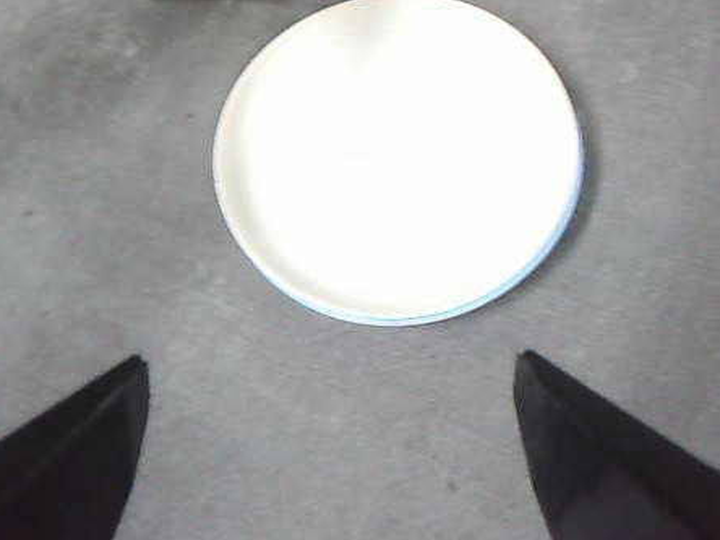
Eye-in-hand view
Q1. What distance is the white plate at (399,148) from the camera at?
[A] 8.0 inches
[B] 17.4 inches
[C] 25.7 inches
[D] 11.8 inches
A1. [B] 17.4 inches

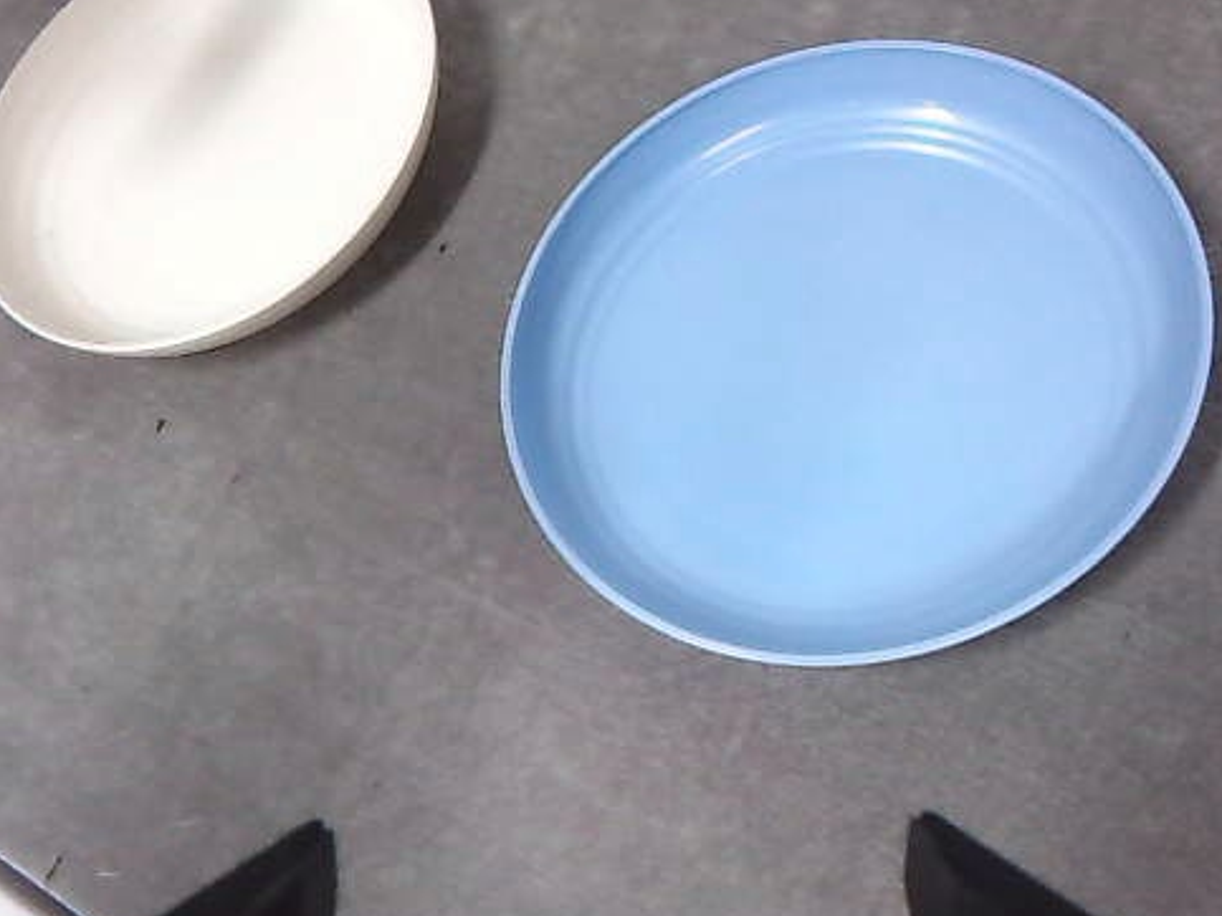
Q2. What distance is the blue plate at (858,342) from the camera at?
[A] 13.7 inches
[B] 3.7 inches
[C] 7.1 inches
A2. [A] 13.7 inches

